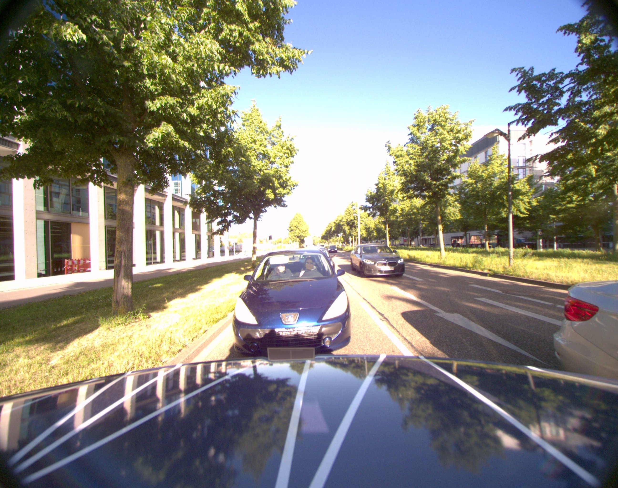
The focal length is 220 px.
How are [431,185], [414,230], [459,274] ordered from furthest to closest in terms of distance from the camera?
[414,230] → [431,185] → [459,274]

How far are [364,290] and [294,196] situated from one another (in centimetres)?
787

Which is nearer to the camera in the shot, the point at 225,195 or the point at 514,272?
the point at 514,272

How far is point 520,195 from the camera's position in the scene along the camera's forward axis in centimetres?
2197

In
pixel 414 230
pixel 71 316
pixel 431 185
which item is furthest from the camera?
pixel 414 230

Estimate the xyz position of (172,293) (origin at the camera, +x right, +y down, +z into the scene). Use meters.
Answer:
(-5.06, 1.71, 7.95)

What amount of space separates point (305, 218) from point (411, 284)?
5784cm

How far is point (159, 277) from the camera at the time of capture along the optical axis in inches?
489

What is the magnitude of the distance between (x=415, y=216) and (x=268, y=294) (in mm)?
46164

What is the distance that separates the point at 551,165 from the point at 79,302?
16581mm

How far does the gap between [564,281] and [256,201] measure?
1448 cm

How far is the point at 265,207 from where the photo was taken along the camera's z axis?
14.0 meters

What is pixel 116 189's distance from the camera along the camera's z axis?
423cm

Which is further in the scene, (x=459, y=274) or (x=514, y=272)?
(x=459, y=274)

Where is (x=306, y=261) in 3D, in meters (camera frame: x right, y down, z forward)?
(-0.07, 0.31, 4.40)

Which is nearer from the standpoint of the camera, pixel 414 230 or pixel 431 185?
pixel 431 185

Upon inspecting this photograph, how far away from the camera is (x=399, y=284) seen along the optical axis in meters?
8.47

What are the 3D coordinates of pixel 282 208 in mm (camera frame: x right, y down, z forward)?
(-2195, -2989, 17131)

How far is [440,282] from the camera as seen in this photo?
875 centimetres

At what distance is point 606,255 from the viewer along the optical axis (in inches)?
517

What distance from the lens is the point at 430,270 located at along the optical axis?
12217 mm

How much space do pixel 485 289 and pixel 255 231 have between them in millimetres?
12208

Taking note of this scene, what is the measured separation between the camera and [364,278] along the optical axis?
9.93 metres
